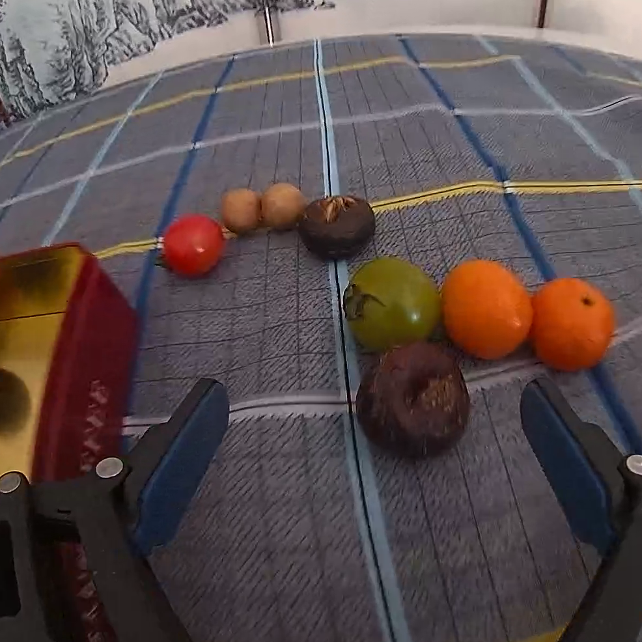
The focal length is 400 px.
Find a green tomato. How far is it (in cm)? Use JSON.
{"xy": [390, 301], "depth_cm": 14.4}
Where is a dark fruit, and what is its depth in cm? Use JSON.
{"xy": [412, 401], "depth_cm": 12.3}
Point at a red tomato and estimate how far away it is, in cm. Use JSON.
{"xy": [191, 245], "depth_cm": 17.7}
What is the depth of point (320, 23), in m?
0.556
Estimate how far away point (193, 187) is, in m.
0.244
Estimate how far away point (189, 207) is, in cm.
23.0
